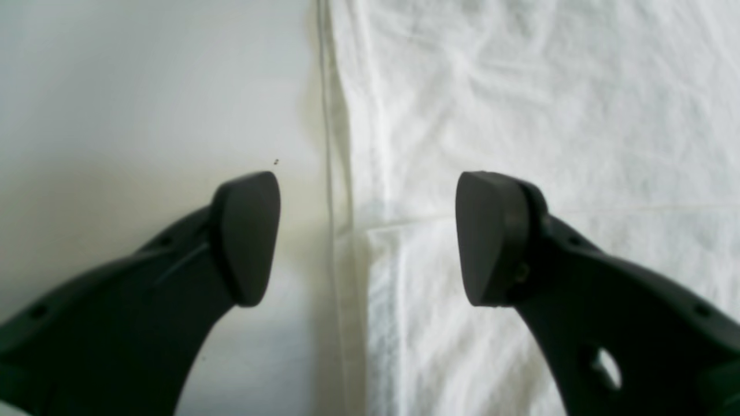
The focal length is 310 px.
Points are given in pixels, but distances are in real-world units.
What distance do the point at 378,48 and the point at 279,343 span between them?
15.1 cm

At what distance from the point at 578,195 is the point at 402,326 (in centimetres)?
10.0

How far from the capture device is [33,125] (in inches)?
6.58

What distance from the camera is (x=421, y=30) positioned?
0.511 feet

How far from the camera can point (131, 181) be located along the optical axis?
0.160m

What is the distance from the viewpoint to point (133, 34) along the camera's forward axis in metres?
0.168

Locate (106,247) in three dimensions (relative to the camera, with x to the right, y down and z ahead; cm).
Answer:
(-13.6, 1.8, 15.7)

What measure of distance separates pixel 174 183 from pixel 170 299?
0.114 m

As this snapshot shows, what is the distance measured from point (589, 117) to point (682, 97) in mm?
45

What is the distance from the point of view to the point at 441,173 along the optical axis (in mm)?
147

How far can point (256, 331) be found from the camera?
0.147 meters

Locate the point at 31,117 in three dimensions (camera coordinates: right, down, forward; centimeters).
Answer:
(-18.8, -5.1, 16.8)

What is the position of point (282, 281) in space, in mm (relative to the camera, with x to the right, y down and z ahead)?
(-44, 33, 149)

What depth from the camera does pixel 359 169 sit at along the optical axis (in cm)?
15.1

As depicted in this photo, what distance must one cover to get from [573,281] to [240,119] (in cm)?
15.6

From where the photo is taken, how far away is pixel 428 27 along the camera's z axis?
6.14 inches

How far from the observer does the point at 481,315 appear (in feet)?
0.456

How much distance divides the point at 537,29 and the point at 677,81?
70mm
